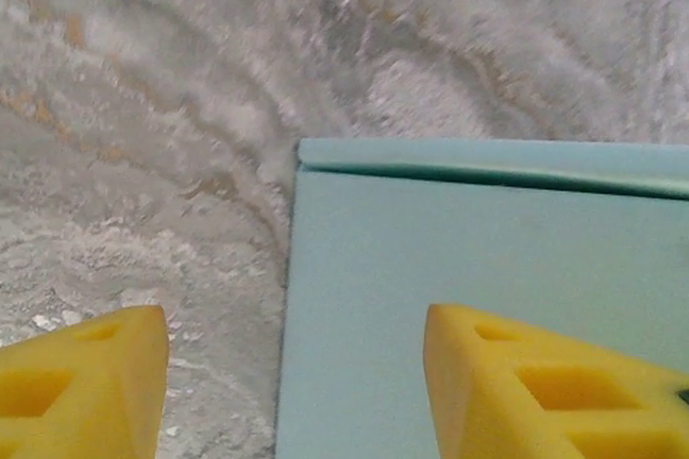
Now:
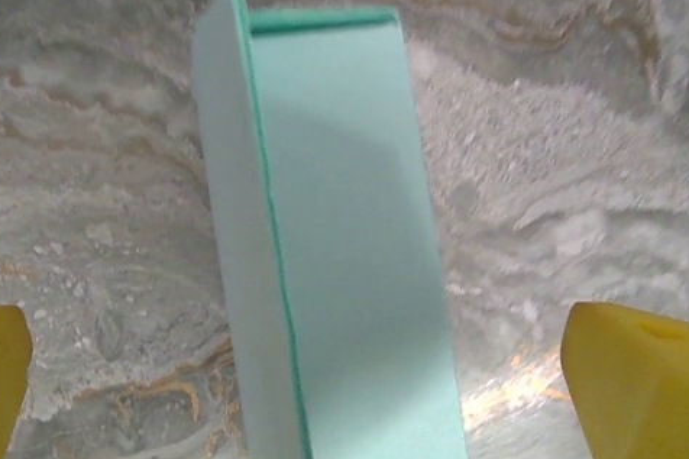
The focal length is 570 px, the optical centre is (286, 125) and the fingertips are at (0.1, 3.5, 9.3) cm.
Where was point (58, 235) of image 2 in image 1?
[79, 299]
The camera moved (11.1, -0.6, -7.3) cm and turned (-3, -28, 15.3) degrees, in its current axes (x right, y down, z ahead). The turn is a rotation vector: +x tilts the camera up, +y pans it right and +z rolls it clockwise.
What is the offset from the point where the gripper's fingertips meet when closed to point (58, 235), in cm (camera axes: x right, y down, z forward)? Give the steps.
In image 1: (79, 299)
Lens distortion: small
Corrected for the turn = (79, 299) rotated by (3, 28, -15.3) degrees = (411, 271)
Parallax in x = 411 - 58 = 353 px
Pixels from centre = 411 - 286 = 125 px
Depth = (focal length · move right - pixels from centre · move ahead) / parallax = (570 · 11.1 - 125 · (-7.3)) / 353 = (6327 - (-912.5)) / 353 = 7239.5 / 353 = 20.5 cm
Right of the camera = (x - centre x) · depth / focal length = (58 - 286) · 20.5 / 570 = -8.2 cm
Down from the camera = (y - centre y) · depth / focal length = (235 - 125) · 20.5 / 570 = 4.0 cm
From the fingertips = (right, down, depth) - fingertips = (-8.2, 4.0, 20.5) - (0.1, 3.5, 9.3) = (-8.3, 0.5, 11.2) cm
Between the fingers? no
